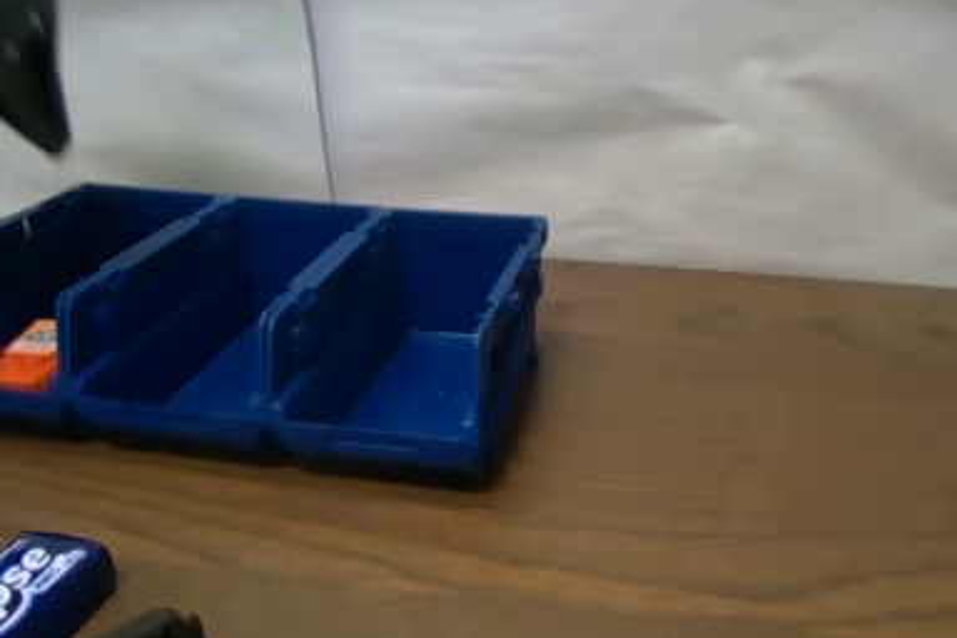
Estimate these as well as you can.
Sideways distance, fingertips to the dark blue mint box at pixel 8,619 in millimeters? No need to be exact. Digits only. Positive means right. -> -205
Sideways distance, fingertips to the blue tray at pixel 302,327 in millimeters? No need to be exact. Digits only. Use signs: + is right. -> -141
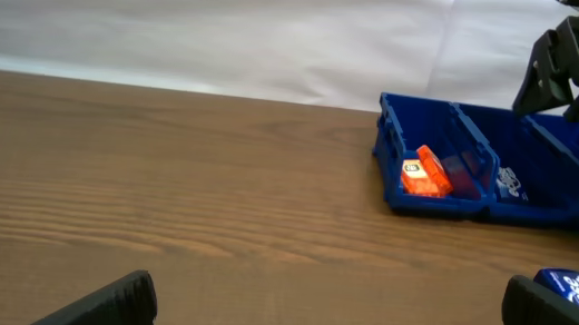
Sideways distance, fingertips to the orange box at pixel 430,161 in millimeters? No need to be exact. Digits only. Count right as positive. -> 111
